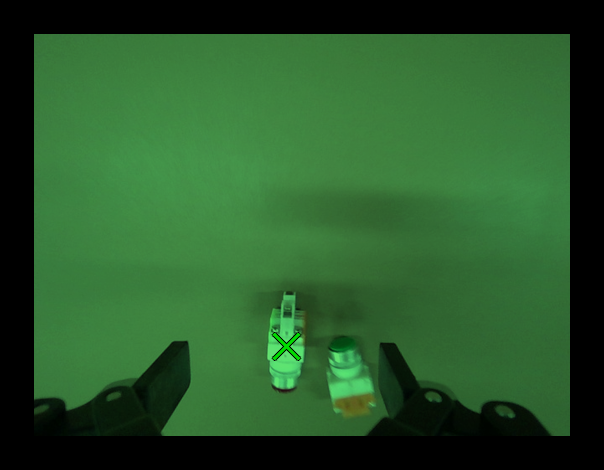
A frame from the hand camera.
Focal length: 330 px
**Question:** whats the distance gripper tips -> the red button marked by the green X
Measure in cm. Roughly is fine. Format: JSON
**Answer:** {"estimate_cm": 11}

